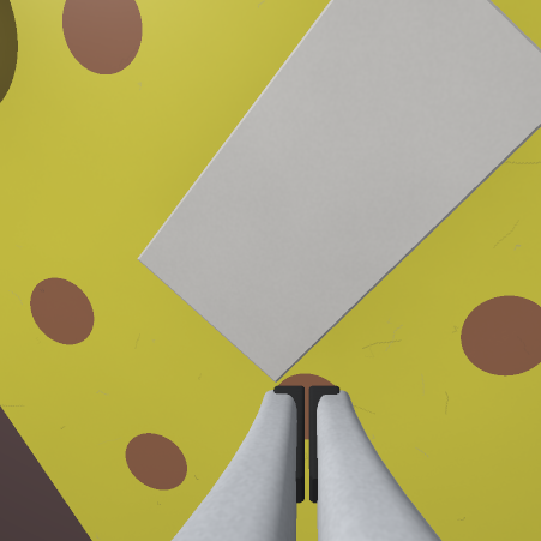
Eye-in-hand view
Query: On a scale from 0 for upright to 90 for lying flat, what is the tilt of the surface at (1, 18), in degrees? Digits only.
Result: 5
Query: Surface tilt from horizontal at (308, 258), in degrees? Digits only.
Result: 0
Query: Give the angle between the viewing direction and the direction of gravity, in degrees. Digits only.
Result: 21
